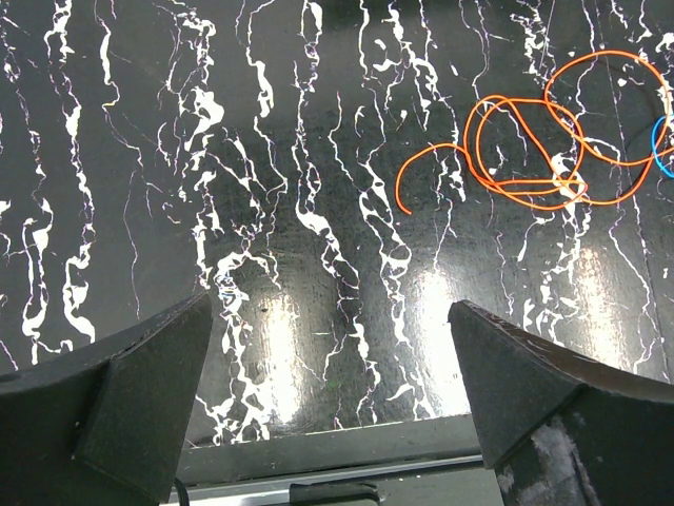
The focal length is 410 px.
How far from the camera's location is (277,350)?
0.344m

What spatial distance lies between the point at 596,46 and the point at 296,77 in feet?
0.860

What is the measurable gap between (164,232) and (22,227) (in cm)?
13.1

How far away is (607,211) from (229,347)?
337 millimetres

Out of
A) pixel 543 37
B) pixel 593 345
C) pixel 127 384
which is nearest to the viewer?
pixel 127 384

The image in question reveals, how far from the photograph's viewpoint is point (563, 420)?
0.263 feet

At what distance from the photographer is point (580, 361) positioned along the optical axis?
0.091 meters

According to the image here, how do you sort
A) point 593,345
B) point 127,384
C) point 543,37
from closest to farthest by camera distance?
point 127,384 → point 593,345 → point 543,37

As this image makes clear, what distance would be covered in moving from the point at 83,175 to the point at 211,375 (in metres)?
0.212

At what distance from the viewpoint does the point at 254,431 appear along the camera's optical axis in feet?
1.113

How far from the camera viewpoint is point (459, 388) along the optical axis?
0.334 metres

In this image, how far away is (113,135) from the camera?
36.6cm

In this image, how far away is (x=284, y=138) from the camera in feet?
1.175

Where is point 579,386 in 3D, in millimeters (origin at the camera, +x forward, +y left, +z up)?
(76, -45, -24)

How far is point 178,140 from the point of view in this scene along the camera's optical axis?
0.363 m

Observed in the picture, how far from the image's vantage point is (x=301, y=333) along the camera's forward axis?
344 millimetres

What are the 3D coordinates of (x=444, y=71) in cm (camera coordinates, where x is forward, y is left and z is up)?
(35.6, -9.3, 16.2)

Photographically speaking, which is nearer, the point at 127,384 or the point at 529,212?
the point at 127,384

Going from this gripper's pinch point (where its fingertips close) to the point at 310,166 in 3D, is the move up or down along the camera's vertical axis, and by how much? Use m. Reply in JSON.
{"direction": "up", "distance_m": 0.098}

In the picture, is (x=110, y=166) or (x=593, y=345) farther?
(x=110, y=166)

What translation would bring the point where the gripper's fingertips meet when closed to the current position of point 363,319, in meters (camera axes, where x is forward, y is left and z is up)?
(0.193, -0.023, -0.033)

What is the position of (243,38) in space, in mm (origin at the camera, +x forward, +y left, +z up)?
(368, 85, 197)

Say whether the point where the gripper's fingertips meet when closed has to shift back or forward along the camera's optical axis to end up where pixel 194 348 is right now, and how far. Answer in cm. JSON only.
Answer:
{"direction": "back", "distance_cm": 2.0}

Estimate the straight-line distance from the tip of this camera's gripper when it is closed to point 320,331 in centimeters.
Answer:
19.9

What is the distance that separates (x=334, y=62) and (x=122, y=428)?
0.349m

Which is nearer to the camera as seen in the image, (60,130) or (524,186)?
(524,186)

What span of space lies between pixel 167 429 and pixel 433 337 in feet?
0.858
